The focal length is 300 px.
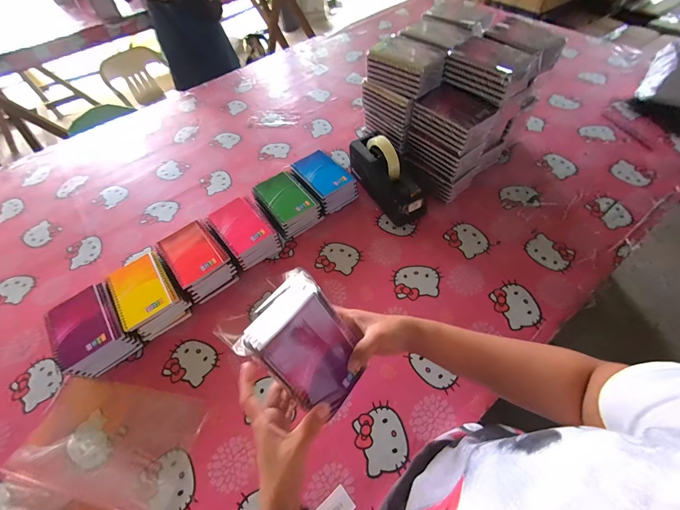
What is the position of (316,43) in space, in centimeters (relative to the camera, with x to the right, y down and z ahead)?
(-8.7, -79.9, 113.7)

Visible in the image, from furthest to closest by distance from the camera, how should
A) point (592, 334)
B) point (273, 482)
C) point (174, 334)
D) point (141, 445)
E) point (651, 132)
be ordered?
point (592, 334)
point (651, 132)
point (174, 334)
point (141, 445)
point (273, 482)

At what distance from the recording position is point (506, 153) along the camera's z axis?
722 mm

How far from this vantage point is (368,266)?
1.930ft

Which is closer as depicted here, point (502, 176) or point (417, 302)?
point (417, 302)

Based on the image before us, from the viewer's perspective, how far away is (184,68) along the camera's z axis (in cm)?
153.6

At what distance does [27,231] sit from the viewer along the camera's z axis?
2.276 feet

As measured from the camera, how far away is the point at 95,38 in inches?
57.06

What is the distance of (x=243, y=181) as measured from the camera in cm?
74.2

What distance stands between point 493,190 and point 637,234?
27.1 cm

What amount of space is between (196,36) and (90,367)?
1556 millimetres

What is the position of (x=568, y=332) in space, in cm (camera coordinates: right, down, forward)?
(128.3, 43.3, 168.6)

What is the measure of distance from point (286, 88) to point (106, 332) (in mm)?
833

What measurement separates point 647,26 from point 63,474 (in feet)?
9.635

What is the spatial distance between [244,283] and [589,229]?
0.688 m

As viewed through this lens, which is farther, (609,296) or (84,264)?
(609,296)

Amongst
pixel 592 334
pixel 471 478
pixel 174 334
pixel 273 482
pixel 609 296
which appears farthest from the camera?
pixel 592 334

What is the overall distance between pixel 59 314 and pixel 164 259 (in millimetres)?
183

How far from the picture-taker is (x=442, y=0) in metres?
1.289

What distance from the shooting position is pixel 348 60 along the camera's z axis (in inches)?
40.87

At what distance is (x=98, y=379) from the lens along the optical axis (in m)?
0.507

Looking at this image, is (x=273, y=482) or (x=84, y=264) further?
(x=84, y=264)

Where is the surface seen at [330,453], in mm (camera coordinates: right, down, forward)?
(-14, 284, 431)
